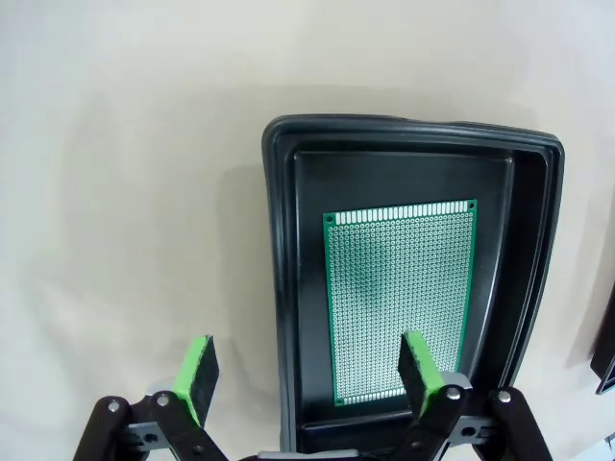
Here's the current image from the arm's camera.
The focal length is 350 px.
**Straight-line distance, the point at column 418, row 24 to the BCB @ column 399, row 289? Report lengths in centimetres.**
13.2

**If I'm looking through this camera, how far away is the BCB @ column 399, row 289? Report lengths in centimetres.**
17.3

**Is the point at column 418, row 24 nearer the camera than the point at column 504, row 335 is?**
Yes

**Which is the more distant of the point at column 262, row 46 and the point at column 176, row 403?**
point at column 262, row 46

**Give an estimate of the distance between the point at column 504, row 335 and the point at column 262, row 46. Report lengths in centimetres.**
19.6

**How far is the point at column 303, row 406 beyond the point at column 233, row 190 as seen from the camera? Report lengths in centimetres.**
3.9

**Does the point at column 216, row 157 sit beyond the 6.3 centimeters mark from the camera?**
Yes

